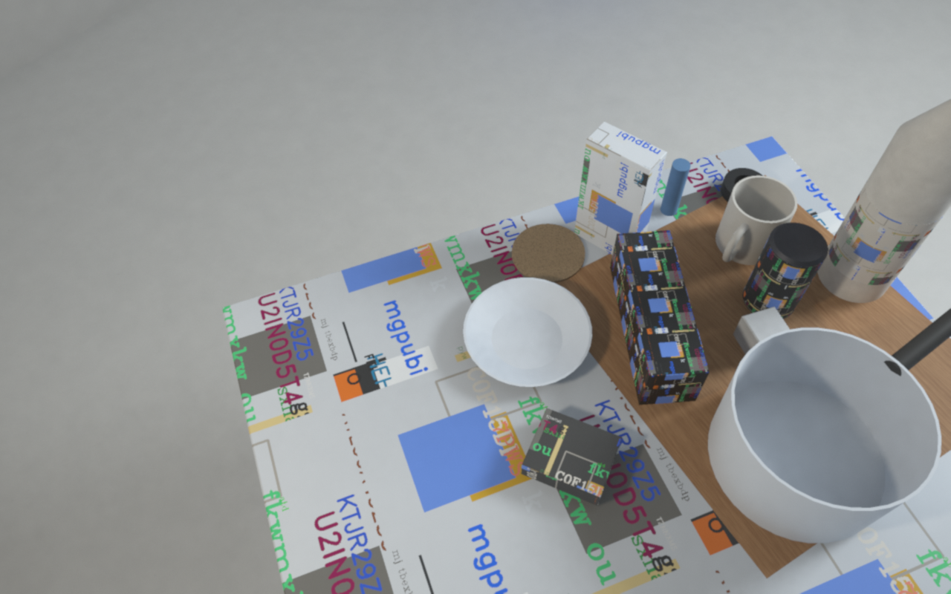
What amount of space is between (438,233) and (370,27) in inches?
37.04

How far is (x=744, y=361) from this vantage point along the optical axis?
0.770 m

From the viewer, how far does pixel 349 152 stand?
2.132 m

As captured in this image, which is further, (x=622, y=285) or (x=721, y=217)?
(x=721, y=217)

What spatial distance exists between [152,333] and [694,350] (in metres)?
1.426

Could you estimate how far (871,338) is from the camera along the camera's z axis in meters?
0.907

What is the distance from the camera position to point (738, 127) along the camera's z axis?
84.42 inches

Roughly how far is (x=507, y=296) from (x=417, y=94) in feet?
4.866

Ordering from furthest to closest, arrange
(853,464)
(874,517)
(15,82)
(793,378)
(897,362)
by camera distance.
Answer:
1. (15,82)
2. (793,378)
3. (853,464)
4. (897,362)
5. (874,517)

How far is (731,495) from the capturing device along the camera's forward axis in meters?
0.790

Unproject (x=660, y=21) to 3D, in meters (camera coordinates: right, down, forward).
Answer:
(0.618, -0.921, 2.439)

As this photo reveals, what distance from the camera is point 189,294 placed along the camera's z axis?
186.0cm

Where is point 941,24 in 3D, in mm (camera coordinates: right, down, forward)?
(1527, -892, 2386)

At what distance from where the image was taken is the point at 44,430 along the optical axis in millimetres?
1656

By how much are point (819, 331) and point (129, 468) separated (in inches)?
56.38

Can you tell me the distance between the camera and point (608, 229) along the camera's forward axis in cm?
96.0

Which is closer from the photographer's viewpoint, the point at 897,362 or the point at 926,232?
the point at 897,362
